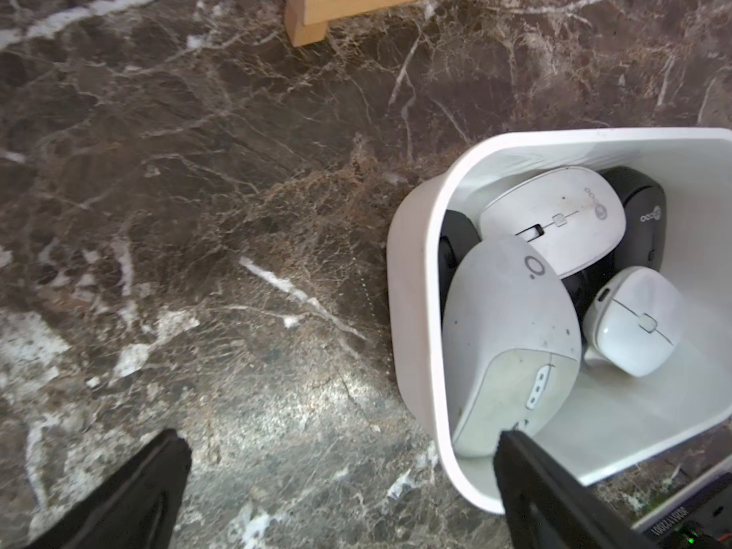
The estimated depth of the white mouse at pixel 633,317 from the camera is 0.204 m.
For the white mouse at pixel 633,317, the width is 0.060 m.
